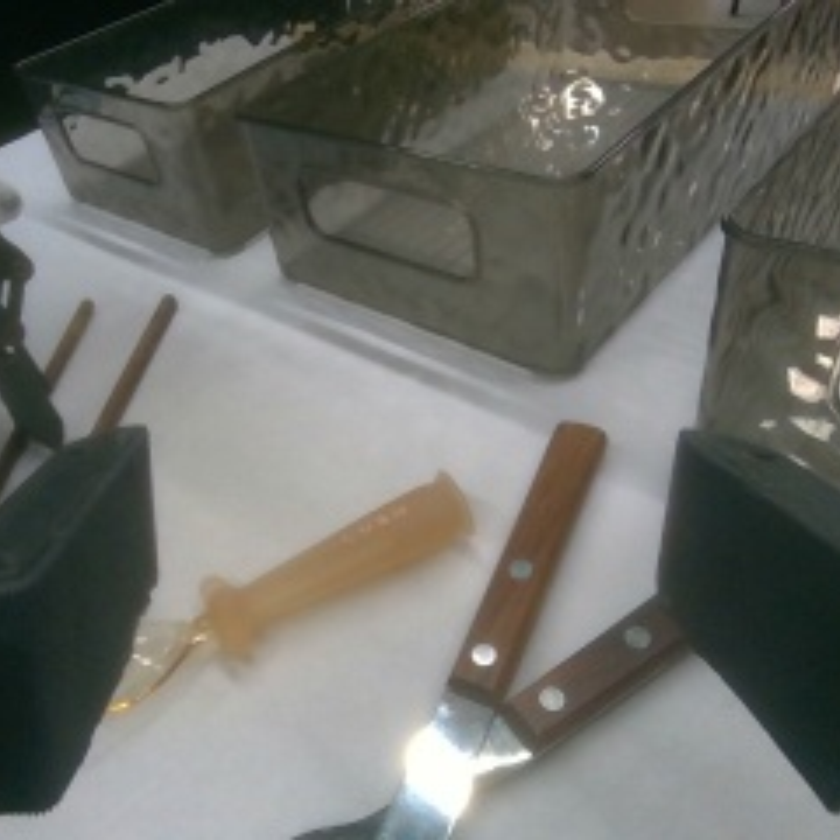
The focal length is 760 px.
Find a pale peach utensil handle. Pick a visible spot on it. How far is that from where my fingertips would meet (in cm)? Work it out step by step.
Where the fingertips would meet: at (398, 464), depth ≈ 11.2 cm
Pale peach utensil handle: at (414, 526), depth ≈ 22.0 cm
Forward = object depth − fingertip depth = 22.0 − 11.2 = 10.8 cm
Right of the fingertips ≈ 1.3 cm
Down from the fingertips ≈ 2.4 cm
Total distance = √(forward² + right² + down²) = √(10.8² + 1.3² + 2.4²) = 11.1 cm
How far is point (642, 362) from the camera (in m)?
0.269
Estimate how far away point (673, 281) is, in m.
0.299
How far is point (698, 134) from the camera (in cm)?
26.8
